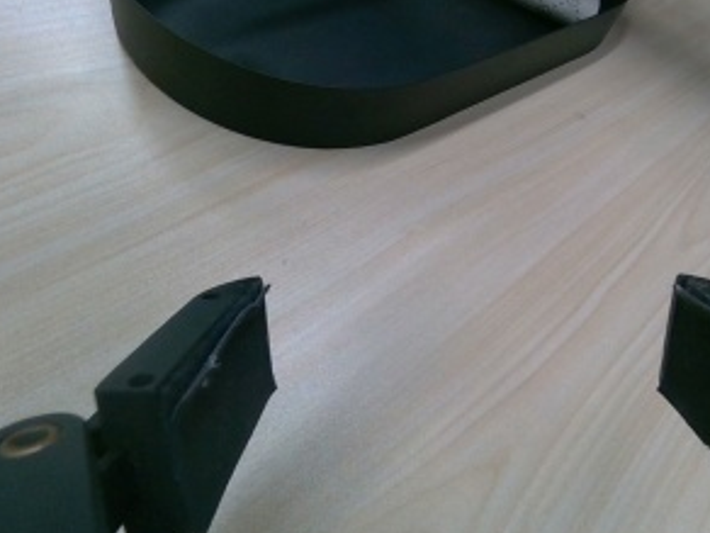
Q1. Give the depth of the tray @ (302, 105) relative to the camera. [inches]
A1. 7.4 in.

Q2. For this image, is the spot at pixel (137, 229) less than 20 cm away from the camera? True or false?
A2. True.

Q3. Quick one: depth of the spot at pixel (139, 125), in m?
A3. 0.195 m.

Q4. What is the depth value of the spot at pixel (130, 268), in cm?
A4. 16.5 cm.

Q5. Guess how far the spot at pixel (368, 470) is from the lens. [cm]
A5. 14.4 cm.

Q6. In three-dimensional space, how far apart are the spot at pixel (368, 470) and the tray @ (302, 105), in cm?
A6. 12.2 cm.

